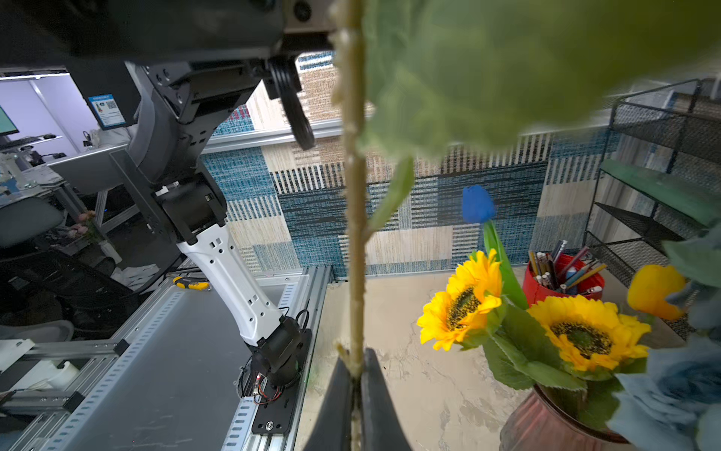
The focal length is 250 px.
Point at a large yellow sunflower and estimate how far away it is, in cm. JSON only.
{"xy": [459, 307], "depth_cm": 21.8}
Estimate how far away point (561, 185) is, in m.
0.63
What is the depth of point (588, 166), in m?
0.61
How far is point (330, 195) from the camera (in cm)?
68.3
